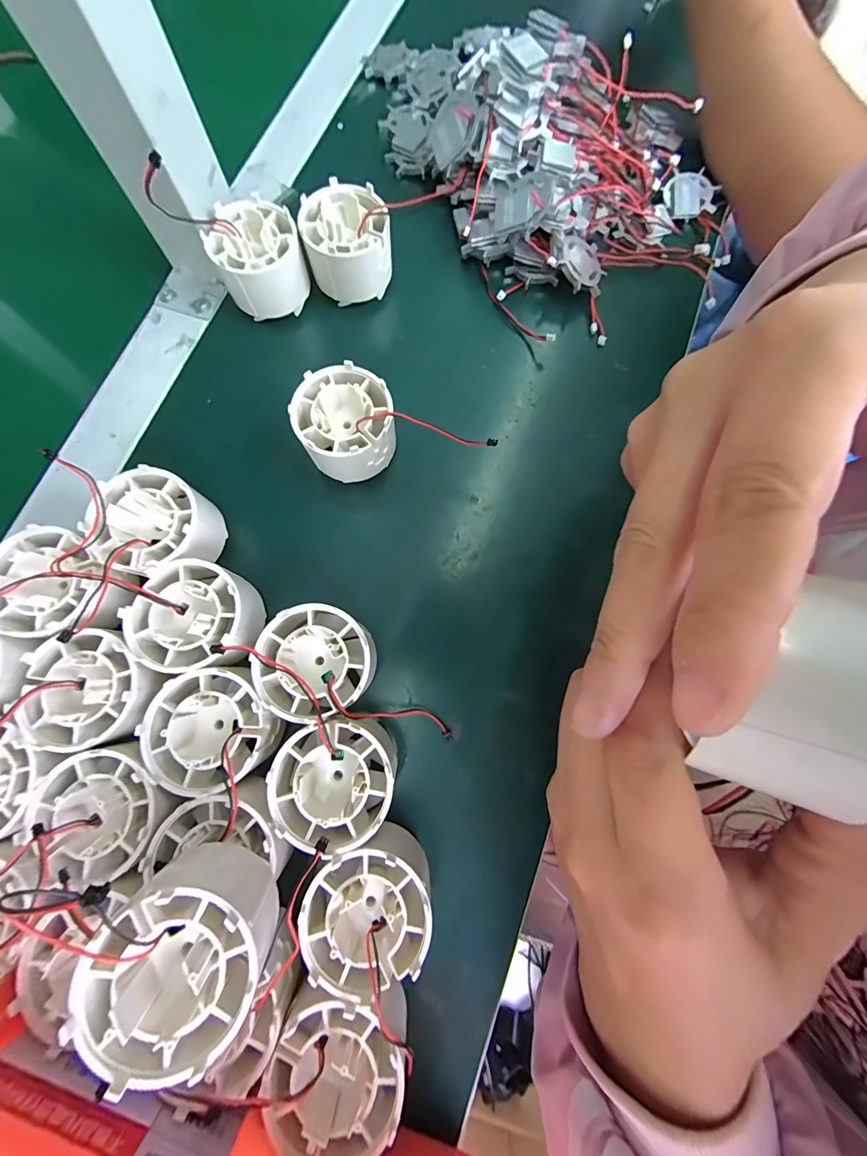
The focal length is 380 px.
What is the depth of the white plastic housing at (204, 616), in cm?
18.6
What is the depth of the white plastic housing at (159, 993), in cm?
13.2
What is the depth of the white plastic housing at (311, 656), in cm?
18.8
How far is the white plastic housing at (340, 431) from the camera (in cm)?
21.3
